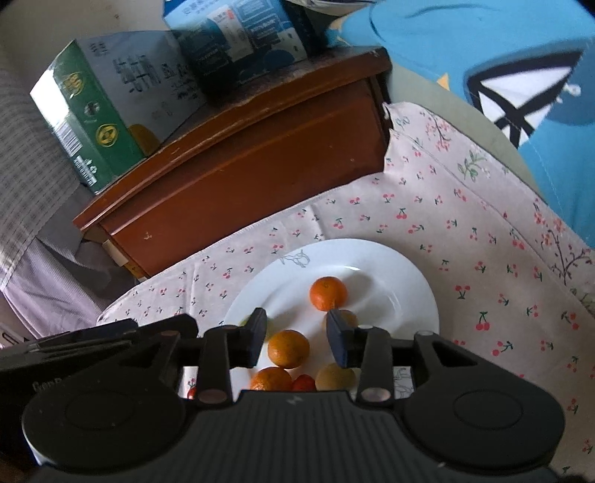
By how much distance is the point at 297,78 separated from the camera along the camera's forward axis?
26.0 centimetres

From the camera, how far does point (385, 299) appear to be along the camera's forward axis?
0.23m

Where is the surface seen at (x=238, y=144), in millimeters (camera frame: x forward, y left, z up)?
(314, 67, 128)

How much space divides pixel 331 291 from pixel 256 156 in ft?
0.64

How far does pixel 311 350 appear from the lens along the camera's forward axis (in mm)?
227

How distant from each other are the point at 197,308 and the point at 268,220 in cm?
15.3

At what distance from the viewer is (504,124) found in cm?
13.0

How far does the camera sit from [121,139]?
0.881 ft

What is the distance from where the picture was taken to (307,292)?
0.894 feet

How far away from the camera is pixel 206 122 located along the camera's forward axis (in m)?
0.28

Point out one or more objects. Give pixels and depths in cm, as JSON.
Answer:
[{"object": "plate", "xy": [416, 308], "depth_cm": 20.5}]

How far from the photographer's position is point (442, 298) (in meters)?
0.21

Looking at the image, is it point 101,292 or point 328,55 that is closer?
point 328,55

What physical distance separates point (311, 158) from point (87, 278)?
1.796ft

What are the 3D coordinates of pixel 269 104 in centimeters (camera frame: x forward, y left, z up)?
(27.6, 2.8, 16.1)

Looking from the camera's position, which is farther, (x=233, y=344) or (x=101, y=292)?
(x=101, y=292)

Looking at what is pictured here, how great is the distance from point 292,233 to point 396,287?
0.534 feet

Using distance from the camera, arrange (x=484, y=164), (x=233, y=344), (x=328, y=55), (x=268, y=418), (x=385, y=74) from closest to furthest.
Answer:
1. (x=268, y=418)
2. (x=233, y=344)
3. (x=484, y=164)
4. (x=385, y=74)
5. (x=328, y=55)
